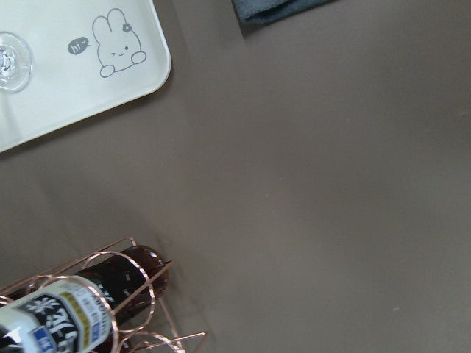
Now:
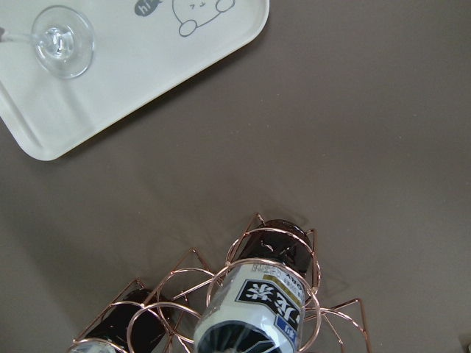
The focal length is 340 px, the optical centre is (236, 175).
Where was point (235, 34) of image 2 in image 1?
[143, 83]
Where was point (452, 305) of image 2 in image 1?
out of view
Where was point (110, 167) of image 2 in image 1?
[30, 173]
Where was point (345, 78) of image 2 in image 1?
[227, 137]
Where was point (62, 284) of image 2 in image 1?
out of view
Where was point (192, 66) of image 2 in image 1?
[106, 102]
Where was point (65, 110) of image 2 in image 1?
[1, 118]
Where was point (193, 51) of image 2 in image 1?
[109, 90]
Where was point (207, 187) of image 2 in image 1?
[106, 207]
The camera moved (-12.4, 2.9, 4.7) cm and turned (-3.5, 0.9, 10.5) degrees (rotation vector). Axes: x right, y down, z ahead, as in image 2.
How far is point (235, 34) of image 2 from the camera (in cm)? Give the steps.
Match in image 1: (143, 83)
Lens distortion: small
With the camera's turn undone = (143, 83) rotated by (3.5, -0.9, -10.5) degrees = (118, 79)
Parallax in x = 118 - 235 = -117 px
Pixels from centre = 118 - 236 = -118 px
Depth = (focal length * move right - pixels from centre * move ahead) / parallax = (340 * (-12.4) - (-118) * 4.7) / (-117) = (-4216 - (-554.6)) / (-117) = -3661.4 / (-117) = 31.3 cm
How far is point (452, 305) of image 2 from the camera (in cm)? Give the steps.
Match in image 1: out of view, so can't triangulate
Depth by eye ≈ 35.2 cm
